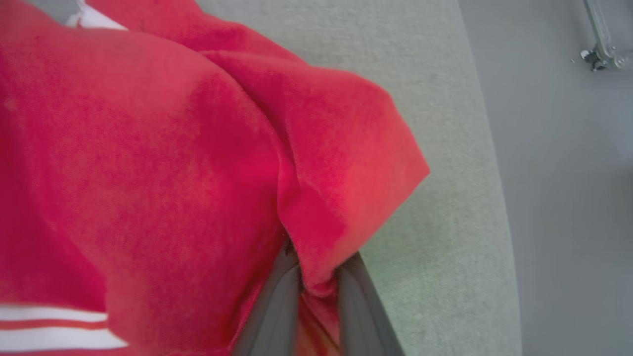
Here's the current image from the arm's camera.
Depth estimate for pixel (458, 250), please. Roughly 156mm.
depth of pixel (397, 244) Roughly 146mm.
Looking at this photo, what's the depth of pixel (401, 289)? Roughly 142mm.
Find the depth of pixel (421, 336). Roughly 141mm.
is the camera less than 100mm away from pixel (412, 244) Nope.
